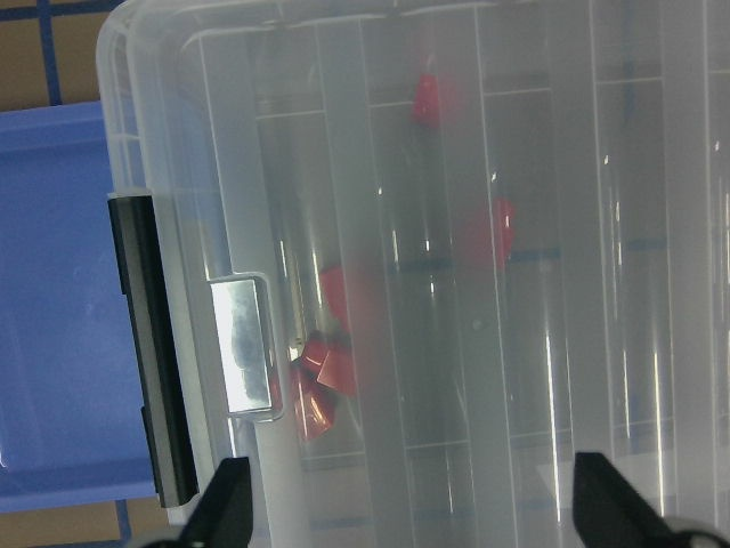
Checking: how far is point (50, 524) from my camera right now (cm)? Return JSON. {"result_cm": 48.8}
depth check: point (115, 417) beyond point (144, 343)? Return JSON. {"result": true}
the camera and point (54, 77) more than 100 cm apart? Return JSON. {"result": false}
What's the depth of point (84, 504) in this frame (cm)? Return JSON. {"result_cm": 48.3}
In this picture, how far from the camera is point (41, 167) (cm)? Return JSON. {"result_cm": 44.5}
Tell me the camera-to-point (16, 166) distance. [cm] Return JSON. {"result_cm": 44.4}
